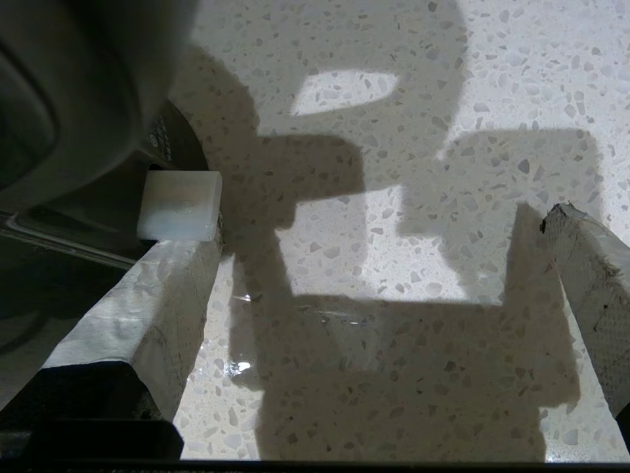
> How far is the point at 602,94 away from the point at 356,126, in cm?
About 8.0 cm.
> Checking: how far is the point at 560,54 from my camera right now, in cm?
About 13.5 cm.
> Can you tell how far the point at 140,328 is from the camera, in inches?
About 3.2 in.
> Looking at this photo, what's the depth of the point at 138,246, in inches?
About 4.3 in.
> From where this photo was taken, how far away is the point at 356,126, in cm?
About 14.3 cm.
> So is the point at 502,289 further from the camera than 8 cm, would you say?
Yes.
